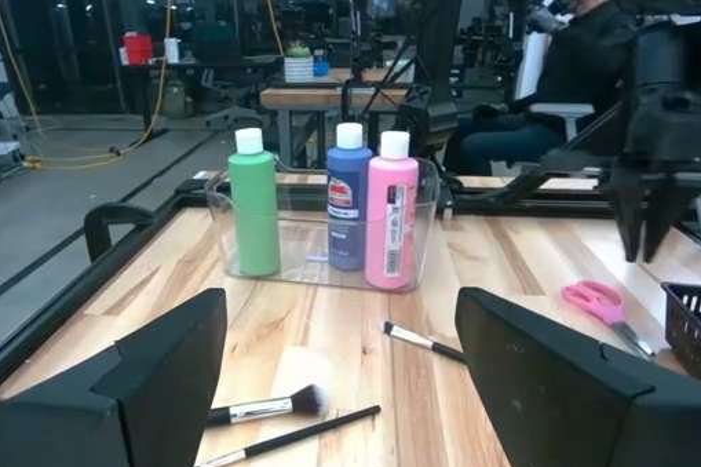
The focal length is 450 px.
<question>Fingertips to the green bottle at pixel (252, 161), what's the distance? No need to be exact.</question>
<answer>roughly 37 cm</answer>
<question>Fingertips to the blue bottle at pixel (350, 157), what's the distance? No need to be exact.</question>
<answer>roughly 35 cm</answer>
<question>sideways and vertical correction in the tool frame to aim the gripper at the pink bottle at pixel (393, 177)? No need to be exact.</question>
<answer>right: 7 cm, down: 4 cm</answer>
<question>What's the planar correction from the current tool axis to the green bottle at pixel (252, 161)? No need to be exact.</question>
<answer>left: 7 cm, down: 4 cm</answer>
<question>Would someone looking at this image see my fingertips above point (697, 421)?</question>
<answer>yes</answer>
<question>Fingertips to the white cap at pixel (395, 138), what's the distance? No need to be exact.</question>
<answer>roughly 34 cm</answer>
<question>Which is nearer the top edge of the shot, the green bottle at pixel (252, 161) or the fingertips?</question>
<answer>the green bottle at pixel (252, 161)</answer>
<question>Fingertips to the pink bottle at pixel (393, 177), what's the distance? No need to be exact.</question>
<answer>roughly 33 cm</answer>
